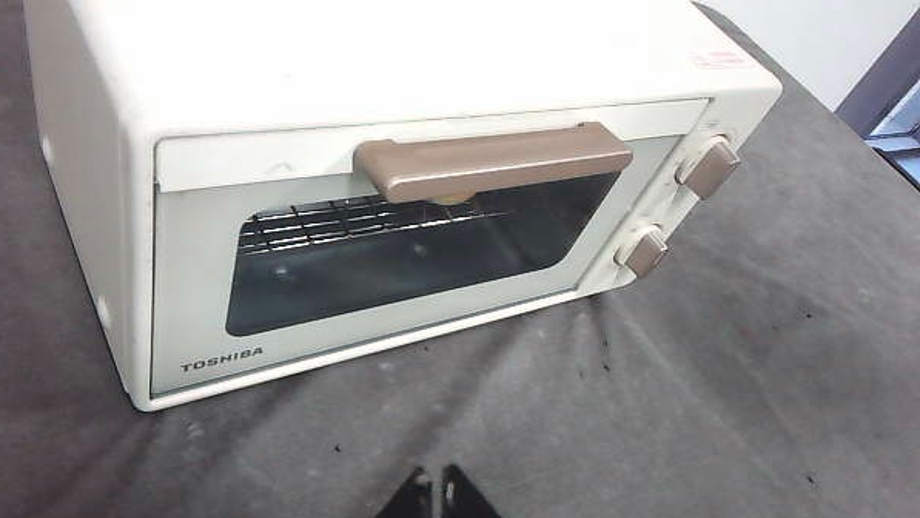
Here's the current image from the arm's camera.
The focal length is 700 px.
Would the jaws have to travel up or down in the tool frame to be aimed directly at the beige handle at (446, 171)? Up.
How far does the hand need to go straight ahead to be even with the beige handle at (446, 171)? 16 cm.
